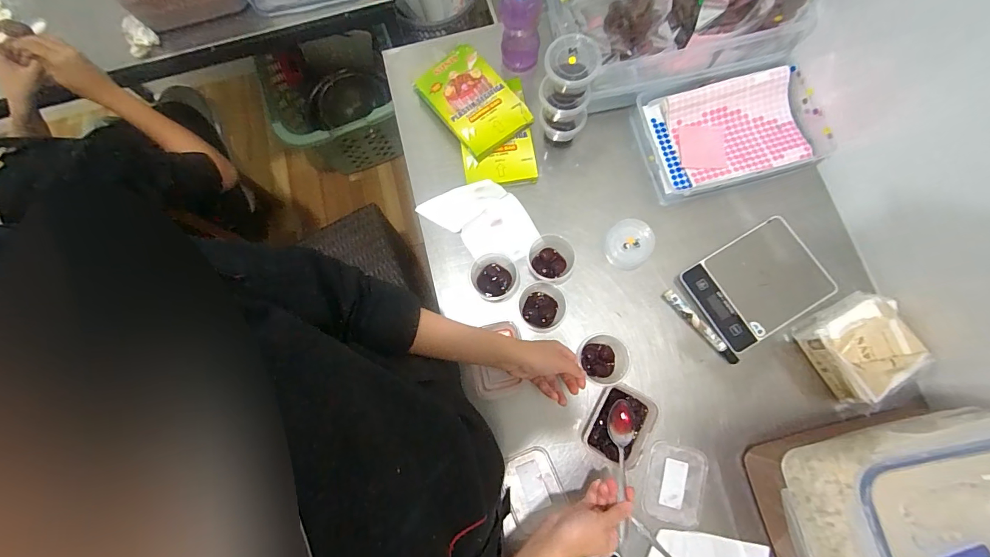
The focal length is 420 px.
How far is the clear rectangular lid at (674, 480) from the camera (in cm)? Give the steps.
Edge pixels: (682, 446), (668, 524)
True span ≈ 11.4 cm
Span in pixels = √((682 − 668)² + (524 − 446)²) = 79 px
Distance from the camera = focal length × true span ÷ span in pixels = 420 × 11.4 ÷ 79 = 60.6 cm
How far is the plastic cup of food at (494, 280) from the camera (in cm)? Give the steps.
Edge pixels: (470, 277), (518, 277)
True span ≈ 7.9 cm
Span in pixels = 518 − 470 = 48 px
Distance from the camera = focal length × true span ÷ span in pixels = 420 × 7.9 ÷ 48 = 69.1 cm
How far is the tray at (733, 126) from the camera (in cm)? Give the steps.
Edge pixels: (642, 153), (819, 106)
True span ≈ 30.6 cm
Span in pixels = √((819 − 642)² + (153 − 106)²) = 183 px
Distance from the camera = focal length × true span ÷ span in pixels = 420 × 30.6 ÷ 183 = 70.2 cm
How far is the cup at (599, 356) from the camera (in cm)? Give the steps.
Edge pixels: (577, 355), (629, 355)
True span ≈ 7.7 cm
Span in pixels = 629 − 577 = 52 px
Distance from the camera = focal length × true span ÷ span in pixels = 420 × 7.7 ÷ 52 = 62.2 cm
